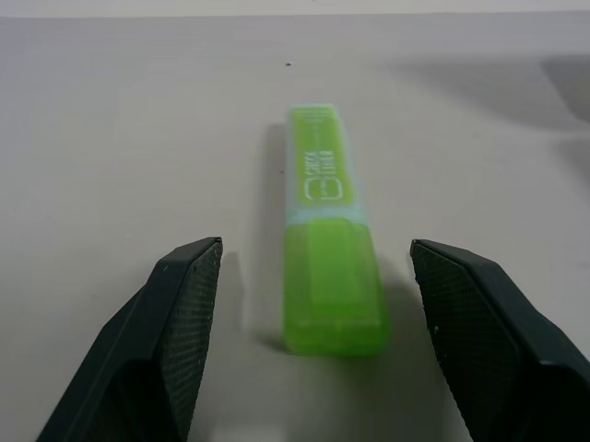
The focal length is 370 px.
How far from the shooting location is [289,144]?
12.7cm

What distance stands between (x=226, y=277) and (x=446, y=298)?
0.060 metres

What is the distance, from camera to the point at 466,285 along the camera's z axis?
2.82 inches

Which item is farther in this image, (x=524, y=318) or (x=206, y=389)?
(x=206, y=389)

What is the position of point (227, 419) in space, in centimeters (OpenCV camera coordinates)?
(-1.5, 4.3, 7.9)

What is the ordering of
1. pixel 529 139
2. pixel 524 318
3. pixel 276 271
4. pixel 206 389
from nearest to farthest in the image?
1. pixel 524 318
2. pixel 206 389
3. pixel 276 271
4. pixel 529 139

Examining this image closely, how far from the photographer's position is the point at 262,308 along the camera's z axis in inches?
3.88

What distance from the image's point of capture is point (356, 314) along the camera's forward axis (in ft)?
0.259

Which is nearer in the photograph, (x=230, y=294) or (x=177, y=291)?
(x=177, y=291)

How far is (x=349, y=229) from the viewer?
9.5cm

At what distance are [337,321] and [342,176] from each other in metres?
0.050

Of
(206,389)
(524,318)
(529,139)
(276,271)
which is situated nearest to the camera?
(524,318)

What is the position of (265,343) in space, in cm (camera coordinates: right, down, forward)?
(-0.7, 3.1, 9.2)

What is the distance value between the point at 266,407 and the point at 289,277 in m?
0.030

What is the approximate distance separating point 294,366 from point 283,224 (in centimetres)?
5.0

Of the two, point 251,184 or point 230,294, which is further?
point 251,184

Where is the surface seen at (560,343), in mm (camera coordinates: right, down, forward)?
(43, 20, 58)

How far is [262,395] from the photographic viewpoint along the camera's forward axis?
0.272 feet

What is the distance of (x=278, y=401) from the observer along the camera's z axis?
82 millimetres

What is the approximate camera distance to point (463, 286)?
7.3 cm

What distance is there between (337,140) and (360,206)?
34 millimetres

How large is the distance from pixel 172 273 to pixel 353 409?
1.97 inches

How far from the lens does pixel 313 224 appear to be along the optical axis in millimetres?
97
